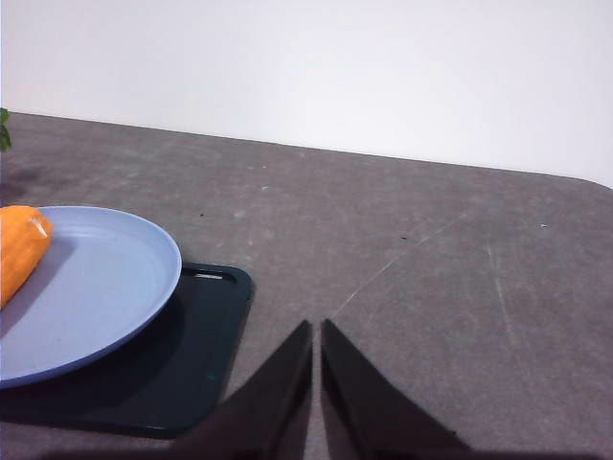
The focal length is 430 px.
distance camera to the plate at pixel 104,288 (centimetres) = 33.9
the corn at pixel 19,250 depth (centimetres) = 31.2
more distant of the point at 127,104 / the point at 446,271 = point at 127,104
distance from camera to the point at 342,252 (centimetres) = 44.1
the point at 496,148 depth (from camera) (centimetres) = 71.0
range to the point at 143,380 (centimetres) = 27.0
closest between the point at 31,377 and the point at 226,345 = point at 31,377
